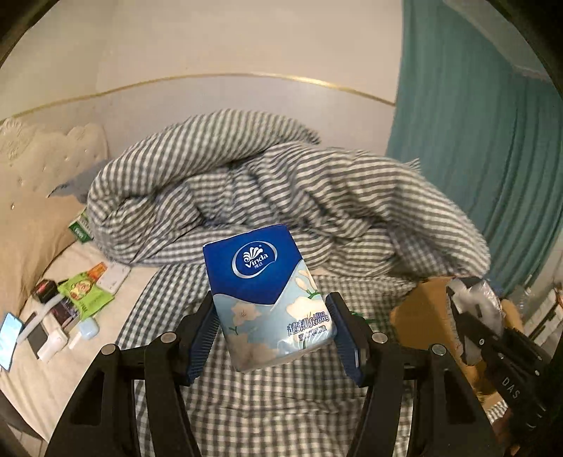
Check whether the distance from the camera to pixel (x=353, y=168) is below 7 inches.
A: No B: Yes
A
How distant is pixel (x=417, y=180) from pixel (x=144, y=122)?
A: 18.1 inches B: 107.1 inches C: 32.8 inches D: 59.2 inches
D
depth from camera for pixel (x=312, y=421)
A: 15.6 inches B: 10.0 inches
B
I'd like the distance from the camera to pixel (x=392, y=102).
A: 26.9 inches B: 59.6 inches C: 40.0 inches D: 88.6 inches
C
